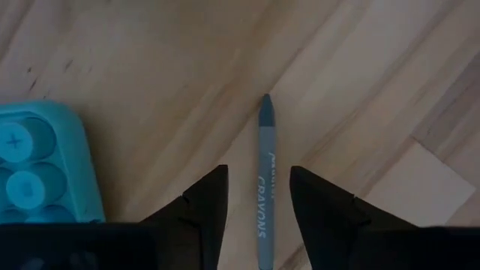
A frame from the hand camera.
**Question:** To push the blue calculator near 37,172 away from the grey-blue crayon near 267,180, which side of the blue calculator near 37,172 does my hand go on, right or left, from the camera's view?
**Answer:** Right.

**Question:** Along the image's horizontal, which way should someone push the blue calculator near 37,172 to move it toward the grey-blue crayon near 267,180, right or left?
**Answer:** Right.

